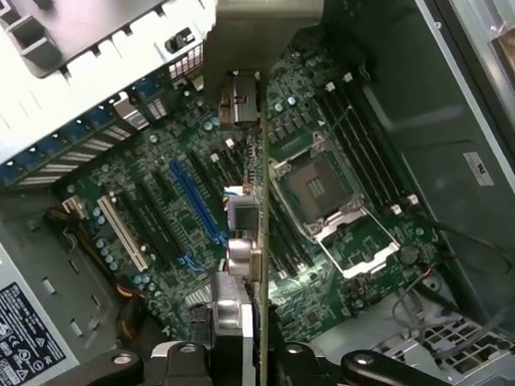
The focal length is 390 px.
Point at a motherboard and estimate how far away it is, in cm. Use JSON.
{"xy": [346, 246], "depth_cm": 41.8}
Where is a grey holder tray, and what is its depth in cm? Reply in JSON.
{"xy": [56, 7], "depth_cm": 40.8}
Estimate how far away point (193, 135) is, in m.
0.41
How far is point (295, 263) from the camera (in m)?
0.42
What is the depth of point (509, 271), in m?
0.34
